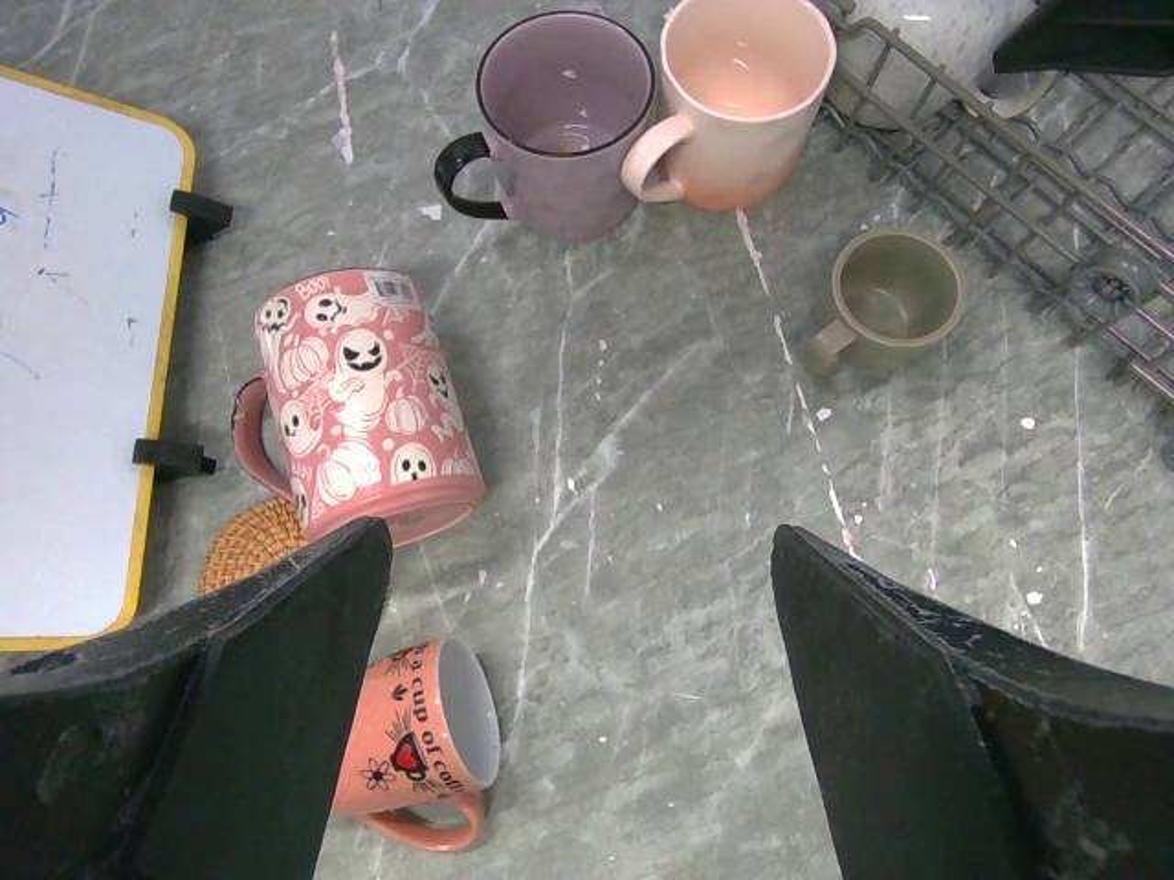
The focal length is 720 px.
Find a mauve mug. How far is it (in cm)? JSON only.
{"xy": [565, 120], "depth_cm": 42.4}
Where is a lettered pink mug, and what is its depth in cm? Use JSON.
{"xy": [431, 734], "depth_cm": 29.2}
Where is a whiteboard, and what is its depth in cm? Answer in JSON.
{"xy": [74, 349], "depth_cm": 36.4}
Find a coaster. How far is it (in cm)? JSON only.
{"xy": [248, 545], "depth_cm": 37.9}
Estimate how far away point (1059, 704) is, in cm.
6.3
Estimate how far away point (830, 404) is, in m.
0.398
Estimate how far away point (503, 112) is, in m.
0.383
